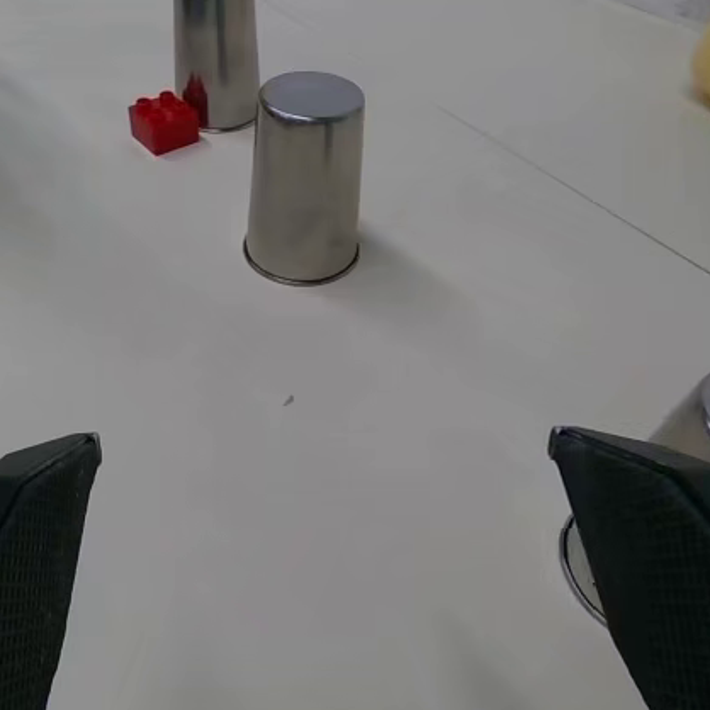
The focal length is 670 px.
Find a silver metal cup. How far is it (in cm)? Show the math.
Pixel: (308, 150)
Opposite edges: (299, 284), (309, 72)
Size in the image = √((309 - 299)² + (284 - 72)²) = 212 px
Physical size ≈ 9.2 cm
Distance from the camera = focal length × physical size / size in the image = 670 × 9.2 / 212 = 29.1 cm
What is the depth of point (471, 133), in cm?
41.8
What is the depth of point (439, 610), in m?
0.204
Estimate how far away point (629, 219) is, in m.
0.363
